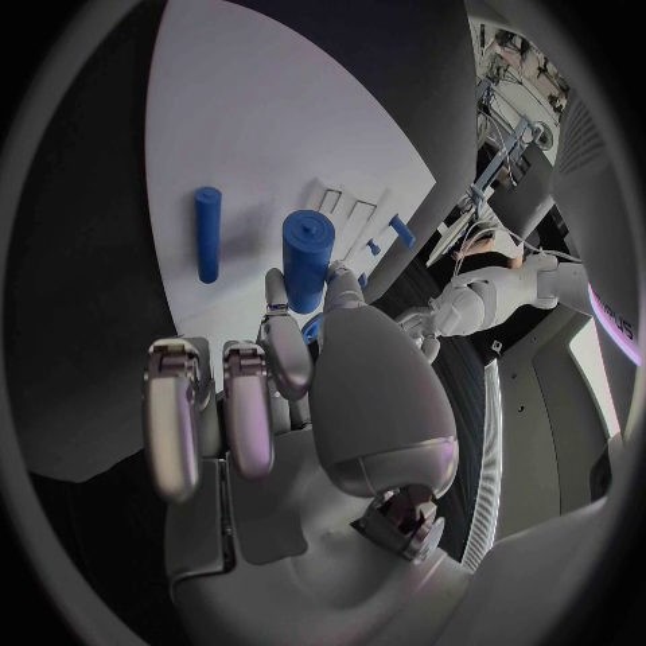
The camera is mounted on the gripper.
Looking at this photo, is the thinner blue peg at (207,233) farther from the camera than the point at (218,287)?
no
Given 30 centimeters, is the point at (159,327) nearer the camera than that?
yes
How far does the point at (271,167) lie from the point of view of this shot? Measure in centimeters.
Looking through the camera, the point at (271,167) is about 9.7 centimeters away.
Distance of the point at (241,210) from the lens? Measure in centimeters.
Looking through the camera, the point at (241,210) is about 10.6 centimeters away.
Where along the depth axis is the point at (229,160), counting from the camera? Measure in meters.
The range from the camera to the point at (229,160) is 0.077 meters.
